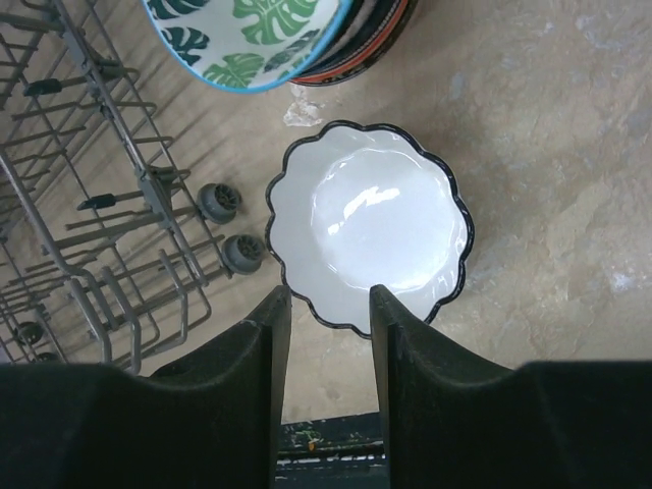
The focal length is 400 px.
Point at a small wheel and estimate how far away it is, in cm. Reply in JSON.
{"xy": [242, 250], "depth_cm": 32.8}
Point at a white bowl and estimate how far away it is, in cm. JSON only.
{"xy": [368, 208], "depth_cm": 28.7}
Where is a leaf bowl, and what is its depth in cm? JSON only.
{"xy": [246, 46], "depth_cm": 18.3}
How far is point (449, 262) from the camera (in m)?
0.256
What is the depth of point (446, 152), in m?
0.256
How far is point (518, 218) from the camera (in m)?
0.247
